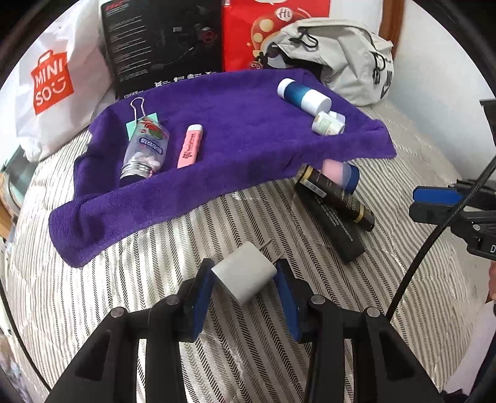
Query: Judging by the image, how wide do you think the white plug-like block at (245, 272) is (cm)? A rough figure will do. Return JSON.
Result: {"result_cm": 3}
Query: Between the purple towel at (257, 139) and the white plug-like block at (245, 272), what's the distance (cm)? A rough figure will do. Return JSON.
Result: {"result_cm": 14}
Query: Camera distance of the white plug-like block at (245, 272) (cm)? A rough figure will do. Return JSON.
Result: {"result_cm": 10}
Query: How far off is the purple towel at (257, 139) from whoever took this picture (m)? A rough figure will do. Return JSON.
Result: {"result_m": 0.19}
